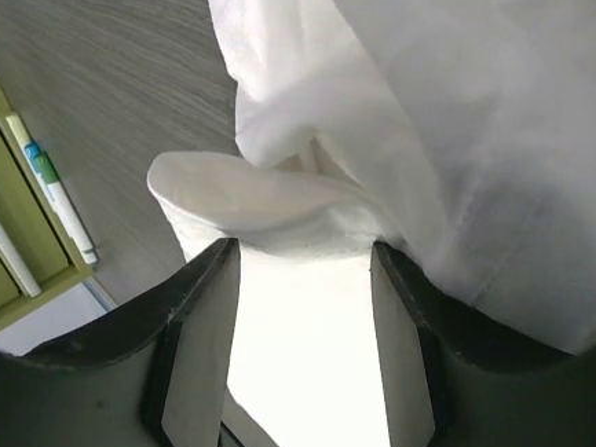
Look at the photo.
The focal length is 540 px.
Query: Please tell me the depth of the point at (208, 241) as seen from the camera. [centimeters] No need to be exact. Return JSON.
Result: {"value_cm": 16}
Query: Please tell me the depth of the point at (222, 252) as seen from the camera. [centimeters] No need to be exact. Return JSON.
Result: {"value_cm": 13}
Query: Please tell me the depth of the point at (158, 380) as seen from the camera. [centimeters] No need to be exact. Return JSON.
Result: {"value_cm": 8}
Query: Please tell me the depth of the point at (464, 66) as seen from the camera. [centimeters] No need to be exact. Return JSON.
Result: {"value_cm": 10}
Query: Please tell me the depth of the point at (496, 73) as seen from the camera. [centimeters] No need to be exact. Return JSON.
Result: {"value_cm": 10}
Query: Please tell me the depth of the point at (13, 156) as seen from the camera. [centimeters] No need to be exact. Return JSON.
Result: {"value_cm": 57}
